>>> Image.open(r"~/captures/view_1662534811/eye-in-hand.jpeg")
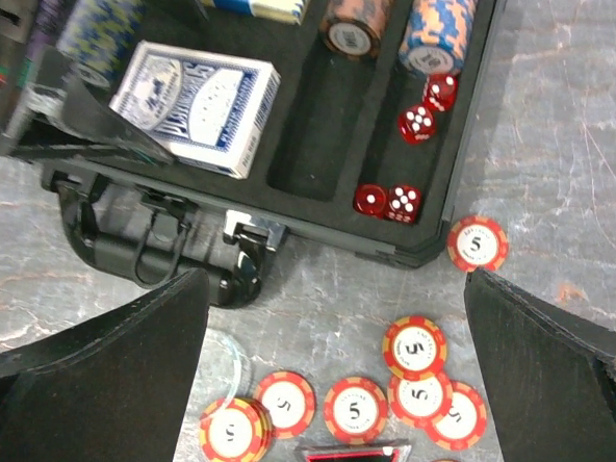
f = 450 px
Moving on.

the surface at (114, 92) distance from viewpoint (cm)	29
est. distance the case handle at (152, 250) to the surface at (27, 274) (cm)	10
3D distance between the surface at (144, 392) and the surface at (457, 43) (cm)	24
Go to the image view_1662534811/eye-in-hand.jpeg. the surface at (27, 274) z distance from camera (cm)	32
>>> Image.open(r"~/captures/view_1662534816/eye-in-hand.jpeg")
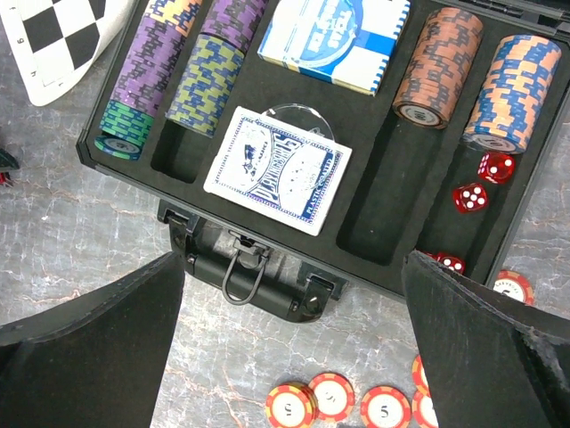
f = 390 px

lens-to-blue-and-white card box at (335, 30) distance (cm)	26
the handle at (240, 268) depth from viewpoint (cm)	32
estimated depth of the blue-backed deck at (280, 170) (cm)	27
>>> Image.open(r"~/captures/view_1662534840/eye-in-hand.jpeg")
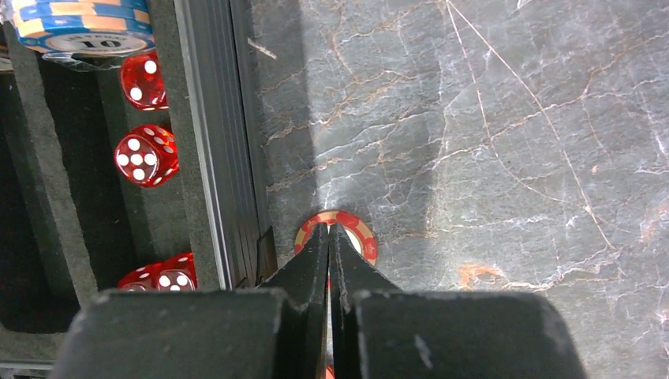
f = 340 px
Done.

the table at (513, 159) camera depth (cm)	14
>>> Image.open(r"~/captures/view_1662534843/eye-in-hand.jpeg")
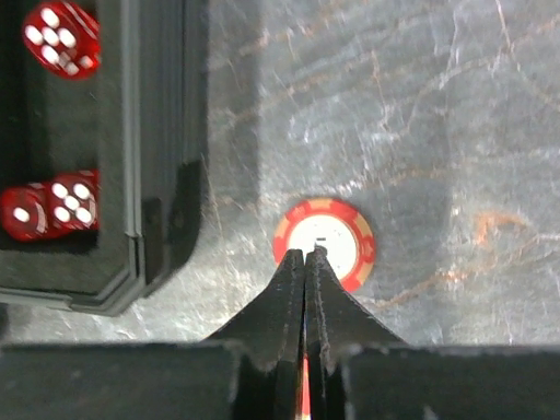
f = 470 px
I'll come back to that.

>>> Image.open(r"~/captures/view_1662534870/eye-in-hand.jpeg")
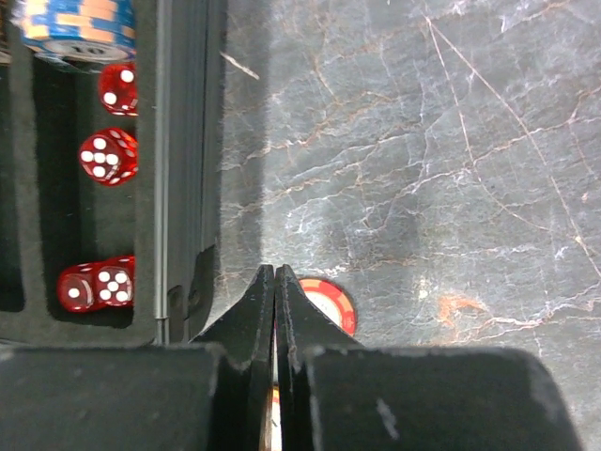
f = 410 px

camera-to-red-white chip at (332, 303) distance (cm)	19
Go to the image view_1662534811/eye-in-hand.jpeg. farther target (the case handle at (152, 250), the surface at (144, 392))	case handle at (152, 250)
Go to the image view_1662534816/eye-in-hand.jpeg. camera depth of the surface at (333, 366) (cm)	32
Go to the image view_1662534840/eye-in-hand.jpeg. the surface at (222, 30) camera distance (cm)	13
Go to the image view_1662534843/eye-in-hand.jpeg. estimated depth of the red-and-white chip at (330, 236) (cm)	18
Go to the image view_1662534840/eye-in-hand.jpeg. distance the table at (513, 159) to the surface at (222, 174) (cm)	12
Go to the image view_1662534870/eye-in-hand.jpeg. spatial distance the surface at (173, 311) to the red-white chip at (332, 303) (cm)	7
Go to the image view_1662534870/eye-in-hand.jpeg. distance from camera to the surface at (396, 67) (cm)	17
